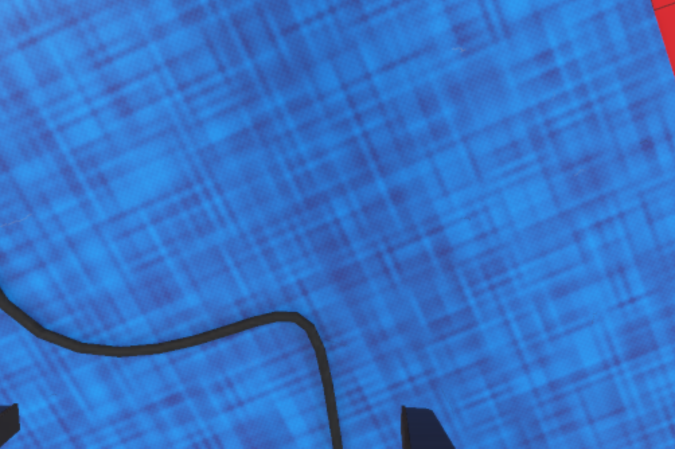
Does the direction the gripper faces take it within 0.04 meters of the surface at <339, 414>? no
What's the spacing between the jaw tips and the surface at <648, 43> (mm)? 178 millimeters
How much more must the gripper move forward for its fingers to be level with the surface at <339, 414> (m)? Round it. 0.11 meters
